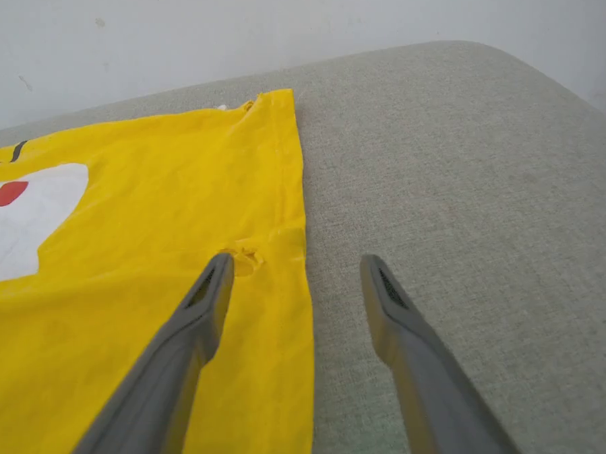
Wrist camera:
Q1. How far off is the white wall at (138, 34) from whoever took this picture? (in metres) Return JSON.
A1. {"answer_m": 0.388}

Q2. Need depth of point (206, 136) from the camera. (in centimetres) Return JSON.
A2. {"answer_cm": 24.0}

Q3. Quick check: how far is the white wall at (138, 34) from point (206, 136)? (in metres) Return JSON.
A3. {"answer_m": 0.258}

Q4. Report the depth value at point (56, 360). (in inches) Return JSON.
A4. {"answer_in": 5.3}

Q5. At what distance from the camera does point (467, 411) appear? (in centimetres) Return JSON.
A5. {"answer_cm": 6.1}

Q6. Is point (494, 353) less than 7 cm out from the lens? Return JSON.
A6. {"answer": false}

